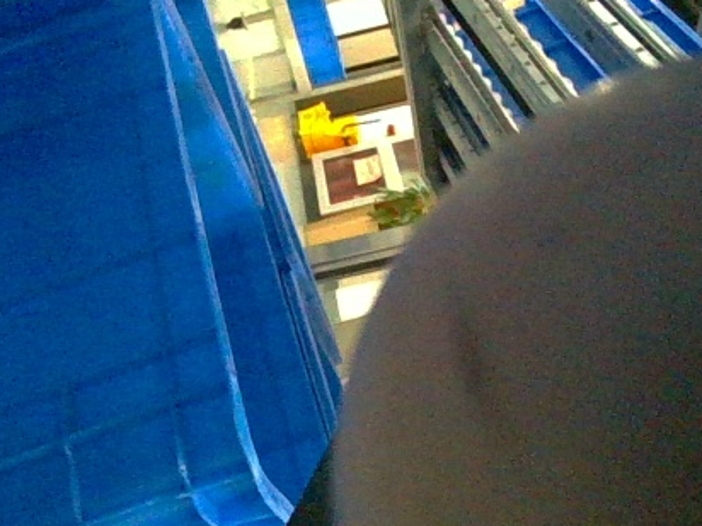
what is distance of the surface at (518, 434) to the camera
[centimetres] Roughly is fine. roughly 7 centimetres
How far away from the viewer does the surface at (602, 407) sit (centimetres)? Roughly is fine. roughly 6 centimetres
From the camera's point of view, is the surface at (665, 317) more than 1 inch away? yes
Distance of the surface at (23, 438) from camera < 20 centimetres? no
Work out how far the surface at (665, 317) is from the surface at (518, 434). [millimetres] roughly 18 millimetres
